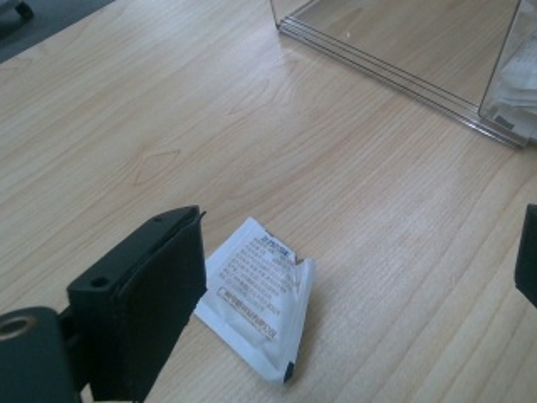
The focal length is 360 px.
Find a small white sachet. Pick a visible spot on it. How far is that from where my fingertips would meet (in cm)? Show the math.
Where the fingertips would meet: at (353, 222), depth ~ 11.2 cm
Small white sachet: at (259, 294), depth ~ 15.4 cm
Forward = object depth - fingertip depth = 15.4 - 11.2 = 4.2 cm
Right of the fingertips ~ -3.6 cm
Down from the fingertips ~ 3.3 cm
Straight-line distance = sqrt(forward**2 + right**2 + down**2) = sqrt(4.2**2 + (-3.6)**2 + 3.3**2) = 6.4 cm
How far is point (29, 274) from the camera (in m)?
0.177
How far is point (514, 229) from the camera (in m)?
0.168
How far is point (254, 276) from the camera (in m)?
0.159
